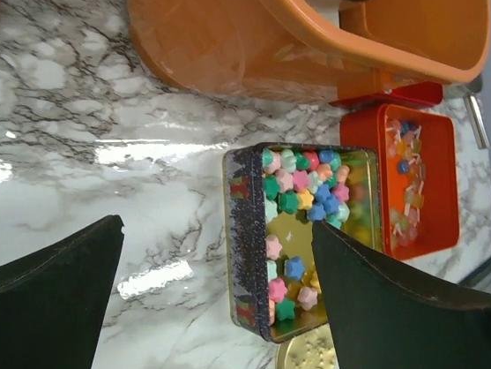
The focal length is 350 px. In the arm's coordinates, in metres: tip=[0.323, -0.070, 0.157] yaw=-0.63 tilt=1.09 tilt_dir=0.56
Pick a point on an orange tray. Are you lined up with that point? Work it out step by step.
Orange tray: at (362, 128)
Where the gripper would land if it went straight down: (113, 224)
Error right in the picture ≈ 0.276 m
Error up in the picture ≈ 0.108 m
Picture right, in the arm's axes = (cos(yaw), sin(yaw)) = (cos(-0.63), sin(-0.63)) = (0.808, -0.589)
Picture up, in the arm's axes = (-sin(yaw), cos(yaw)) = (0.589, 0.808)
Move = error right × picture right + error up × picture up = 0.276 × (0.808, -0.589) + 0.108 × (0.589, 0.808) = (0.287, -0.075) m
Target = tip + move = (0.323, -0.070) + (0.287, -0.075) = (0.610, -0.145) m
Length of the move = √(0.287² + (-0.075)²) = 0.297 m
Lined up (within 0.02 m)? 0.297 ≥ 0.02, so no
